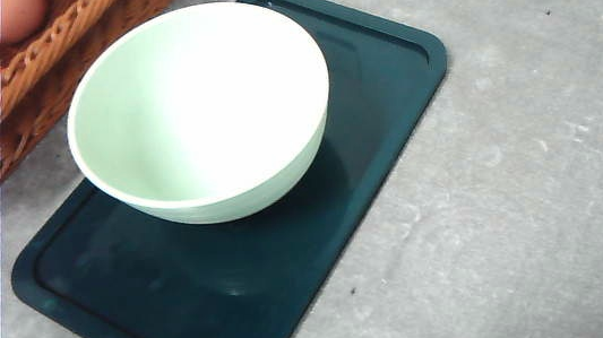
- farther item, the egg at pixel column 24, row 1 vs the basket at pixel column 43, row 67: egg
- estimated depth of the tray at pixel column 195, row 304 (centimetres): 28
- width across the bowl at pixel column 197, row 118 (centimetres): 13
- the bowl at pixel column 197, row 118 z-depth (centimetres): 31
